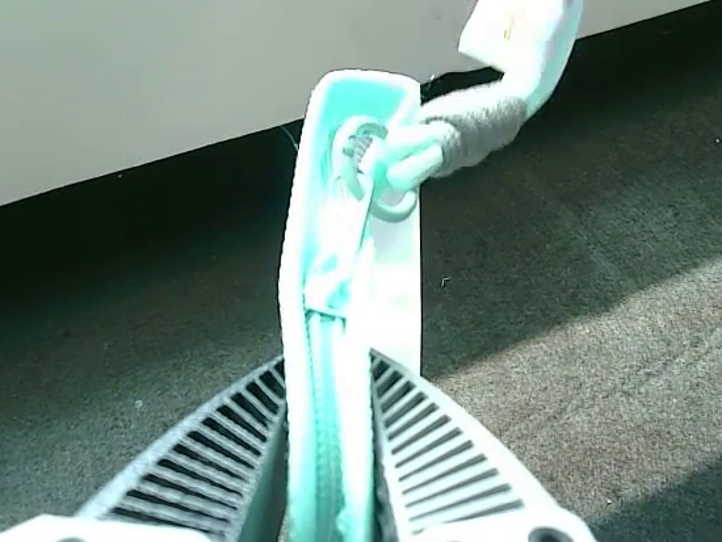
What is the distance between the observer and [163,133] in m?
0.437

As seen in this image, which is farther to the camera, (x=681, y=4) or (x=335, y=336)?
(x=681, y=4)

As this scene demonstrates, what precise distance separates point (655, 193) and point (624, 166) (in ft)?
0.112

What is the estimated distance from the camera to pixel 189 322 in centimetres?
37.5

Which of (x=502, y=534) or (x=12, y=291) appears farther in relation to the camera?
(x=12, y=291)

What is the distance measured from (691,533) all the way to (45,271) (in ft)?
1.365

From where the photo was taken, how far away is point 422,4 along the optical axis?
43.5 cm

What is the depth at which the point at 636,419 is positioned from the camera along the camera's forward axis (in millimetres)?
323

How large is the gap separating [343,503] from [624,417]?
26.8 centimetres

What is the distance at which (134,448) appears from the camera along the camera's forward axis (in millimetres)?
323

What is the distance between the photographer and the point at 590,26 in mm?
511

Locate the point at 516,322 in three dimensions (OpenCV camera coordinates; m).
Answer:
(0.097, 0.032, 0.365)

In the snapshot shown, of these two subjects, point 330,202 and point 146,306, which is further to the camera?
point 146,306

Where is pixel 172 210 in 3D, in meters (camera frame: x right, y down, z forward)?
(-0.140, -0.045, 0.447)

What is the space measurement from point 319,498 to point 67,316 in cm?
33.1

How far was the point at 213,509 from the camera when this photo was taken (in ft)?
0.285

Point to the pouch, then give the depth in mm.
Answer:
(353, 259), 134 mm

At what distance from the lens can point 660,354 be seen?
34.6cm
